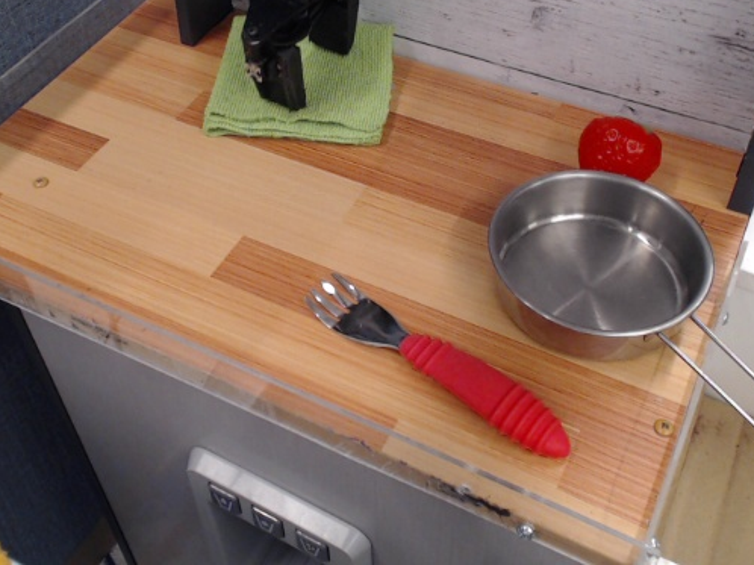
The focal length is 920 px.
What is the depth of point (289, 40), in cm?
49.8
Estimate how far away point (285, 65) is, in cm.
48.6
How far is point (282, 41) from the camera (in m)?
0.487
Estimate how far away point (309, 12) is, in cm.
50.7
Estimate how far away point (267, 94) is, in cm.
52.8
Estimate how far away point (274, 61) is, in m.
0.487
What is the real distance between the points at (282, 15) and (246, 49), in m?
0.029
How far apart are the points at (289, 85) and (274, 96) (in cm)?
2.8
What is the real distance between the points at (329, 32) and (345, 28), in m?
0.014
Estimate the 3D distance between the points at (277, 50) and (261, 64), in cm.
1.1
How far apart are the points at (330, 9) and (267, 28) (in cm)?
7.7
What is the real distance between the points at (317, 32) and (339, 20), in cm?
2.3
